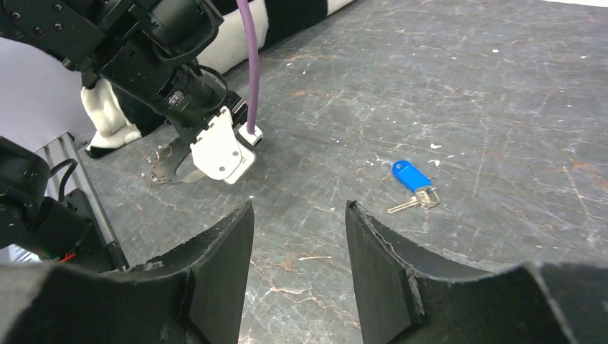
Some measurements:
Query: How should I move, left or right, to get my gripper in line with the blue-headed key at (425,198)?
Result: right
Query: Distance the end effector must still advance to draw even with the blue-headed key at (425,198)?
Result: around 9.9cm
